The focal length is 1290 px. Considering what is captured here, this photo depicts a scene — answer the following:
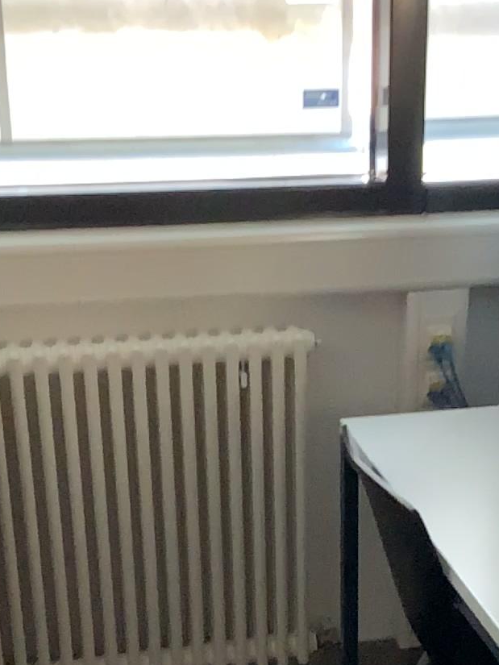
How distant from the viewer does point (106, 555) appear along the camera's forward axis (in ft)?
8.66

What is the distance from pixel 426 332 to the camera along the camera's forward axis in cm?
266

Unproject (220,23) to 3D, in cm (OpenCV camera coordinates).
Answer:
(-6, -62, 269)

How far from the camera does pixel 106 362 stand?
252 cm

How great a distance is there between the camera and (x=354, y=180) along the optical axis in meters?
2.81

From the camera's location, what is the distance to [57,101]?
105 inches

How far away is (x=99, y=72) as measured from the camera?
8.78ft

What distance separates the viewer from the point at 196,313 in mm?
2625

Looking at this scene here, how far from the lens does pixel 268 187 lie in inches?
108

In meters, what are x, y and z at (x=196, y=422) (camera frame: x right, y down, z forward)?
(-0.11, 0.18, 2.61)

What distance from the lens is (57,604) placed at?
2646mm

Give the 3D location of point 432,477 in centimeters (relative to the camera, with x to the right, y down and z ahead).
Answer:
(31, 24, 214)
